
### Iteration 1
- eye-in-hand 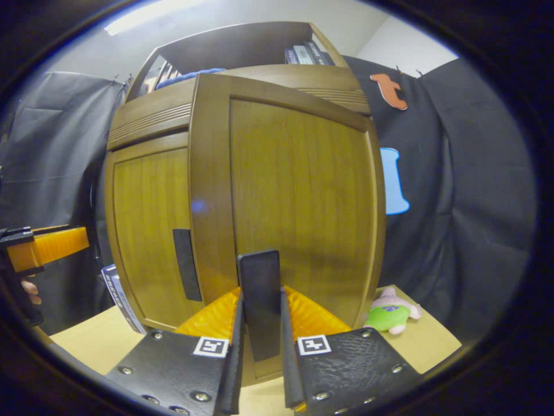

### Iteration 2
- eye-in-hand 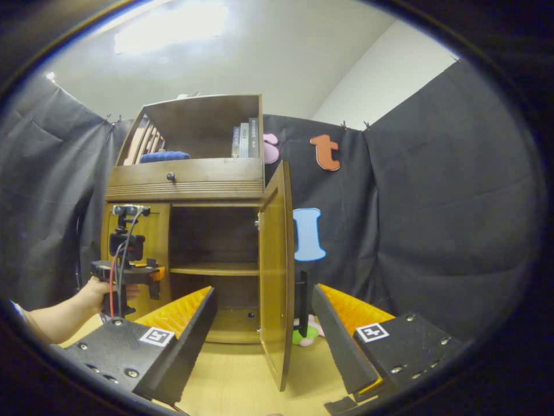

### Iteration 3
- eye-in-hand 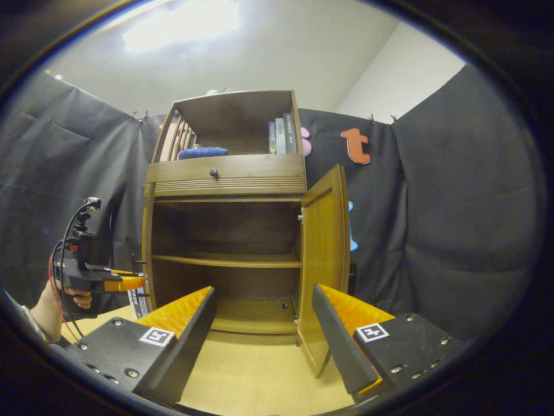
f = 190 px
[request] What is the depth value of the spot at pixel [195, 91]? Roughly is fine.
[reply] 186 cm
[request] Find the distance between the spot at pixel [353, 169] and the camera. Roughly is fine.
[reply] 104 cm
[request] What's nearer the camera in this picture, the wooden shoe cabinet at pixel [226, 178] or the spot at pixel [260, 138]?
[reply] The wooden shoe cabinet at pixel [226, 178]
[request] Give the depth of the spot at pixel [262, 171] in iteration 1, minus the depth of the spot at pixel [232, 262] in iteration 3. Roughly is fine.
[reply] -40 cm
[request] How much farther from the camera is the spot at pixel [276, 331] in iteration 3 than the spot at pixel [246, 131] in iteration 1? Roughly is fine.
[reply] 38 cm
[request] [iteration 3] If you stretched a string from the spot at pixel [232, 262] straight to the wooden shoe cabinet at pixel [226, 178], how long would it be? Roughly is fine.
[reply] 30 cm
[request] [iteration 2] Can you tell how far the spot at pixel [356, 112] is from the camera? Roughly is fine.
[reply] 147 cm
